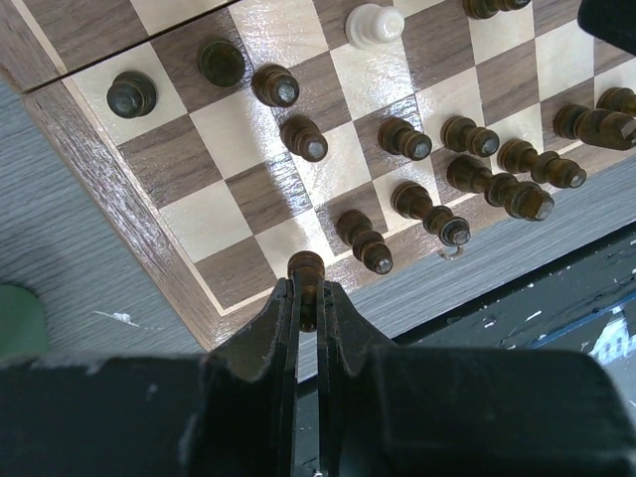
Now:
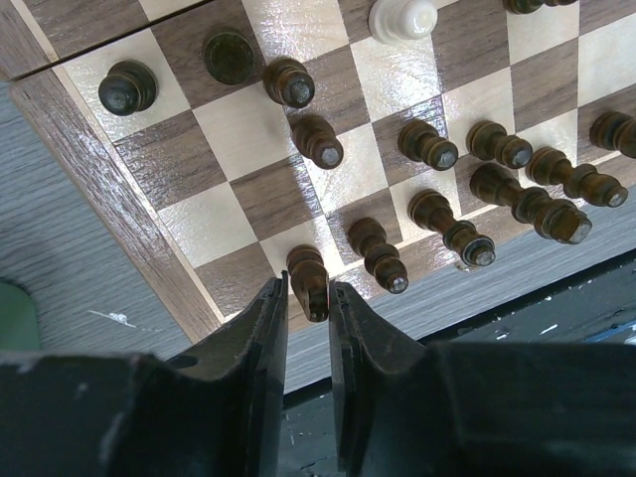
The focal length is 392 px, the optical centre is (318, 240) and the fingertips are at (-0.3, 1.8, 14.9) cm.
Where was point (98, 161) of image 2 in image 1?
[104, 164]
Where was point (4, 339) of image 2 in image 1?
[11, 341]
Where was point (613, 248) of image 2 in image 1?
[587, 235]
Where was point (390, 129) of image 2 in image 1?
[370, 127]
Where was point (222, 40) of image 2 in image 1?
[216, 47]
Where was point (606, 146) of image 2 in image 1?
[568, 136]
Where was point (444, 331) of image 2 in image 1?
[434, 321]
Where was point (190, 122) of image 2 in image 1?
[187, 126]
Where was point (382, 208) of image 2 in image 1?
[367, 200]
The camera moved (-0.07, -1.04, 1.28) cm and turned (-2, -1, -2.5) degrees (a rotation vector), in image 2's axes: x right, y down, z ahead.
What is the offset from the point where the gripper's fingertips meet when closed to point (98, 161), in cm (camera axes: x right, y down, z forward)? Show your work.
Match in image 1: (104, 164)
Lens distortion: small
With the camera's turn undone = (104, 164) rotated by (2, 1, 2.5) degrees = (115, 141)
Shift in y = 141 - 161 = -20 px
Pixels from centre = 141 - 240 = -99 px
Depth = (focal length * move down - pixels from centre * move ahead) / shift = (392 * (-1.04) - (-99) * 1.28) / (-20) = (-407.68 - (-126.72)) / (-20) = -280.96 / (-20) = 14.0 cm
Right of the camera = (x - centre x) * depth / focal length = (98 - 318) * 14.0 / 392 = -7.9 cm
Down from the camera = (y - centre y) * depth / focal length = (161 - 240) * 14.0 / 392 = -2.8 cm
Offset = (right, down, depth) - fingertips = (-7.9, -2.8, 14.0) - (-0.3, 1.8, 14.9) = (-7.6, -4.6, -0.9) cm
Between the fingers? no
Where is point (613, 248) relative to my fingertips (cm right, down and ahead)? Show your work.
Match in image 1: (587, 235)
Lens distortion: small
With the camera's turn undone = (587, 235) rotated by (2, 1, 2.5) degrees = (598, 233)
Shift in x = 598 - 613 = -15 px
Pixels from centre = 598 - 318 = 280 px
Depth = (focal length * move right - pixels from centre * move ahead) / shift = (392 * (-0.07) - 280 * 1.28) / (-15) = (-27.44 - 358.4) / (-15) = -385.84 / (-15) = 25.7 cm
Right of the camera ≈ 19.6 cm
Down from the camera ≈ 0.6 cm
Offset = (right, down, depth) - fingertips = (19.6, 0.6, 25.7) - (-0.3, 1.8, 14.9) = (19.9, -1.2, 10.8) cm
Between the fingers? no
